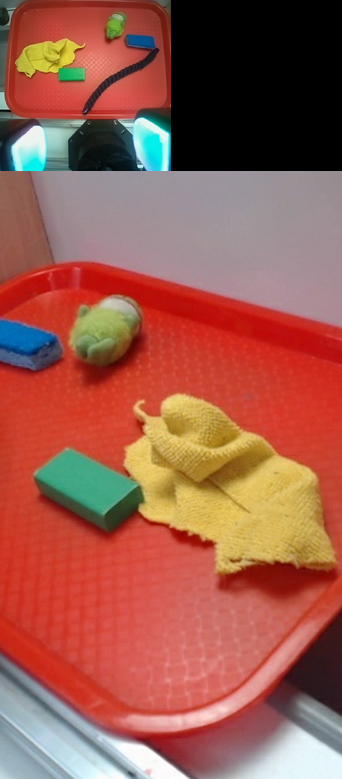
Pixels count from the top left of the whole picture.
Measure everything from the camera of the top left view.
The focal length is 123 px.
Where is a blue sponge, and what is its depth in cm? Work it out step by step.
Location: (140, 41)
Endpoints: (125, 39), (154, 43)
Apparent size = sqrt((154 - 125)^2 + (43 - 39)^2) = 29 px
Actual size: about 7.2 cm
Distance from the camera = focal length * actual size / apparent size = 123 * 7.2 / 29 = 30.5 cm
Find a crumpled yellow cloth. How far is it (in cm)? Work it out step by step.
Location: (45, 56)
Endpoints: (14, 63), (74, 53)
Apparent size = sqrt((74 - 14)^2 + (63 - 53)^2) = 61 px
Actual size: about 14.2 cm
Distance from the camera = focal length * actual size / apparent size = 123 * 14.2 / 61 = 28.6 cm
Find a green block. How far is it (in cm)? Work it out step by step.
Location: (71, 74)
Endpoints: (58, 74), (85, 74)
Apparent size = 85 - 58 = 27 px
Actual size: about 6.2 cm
Distance from the camera = focal length * actual size / apparent size = 123 * 6.2 / 27 = 28.2 cm
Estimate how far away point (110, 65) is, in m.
0.29
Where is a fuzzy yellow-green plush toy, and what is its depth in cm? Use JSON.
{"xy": [115, 25], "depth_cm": 26.4}
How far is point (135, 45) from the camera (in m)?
0.28
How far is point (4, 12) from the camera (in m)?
0.29
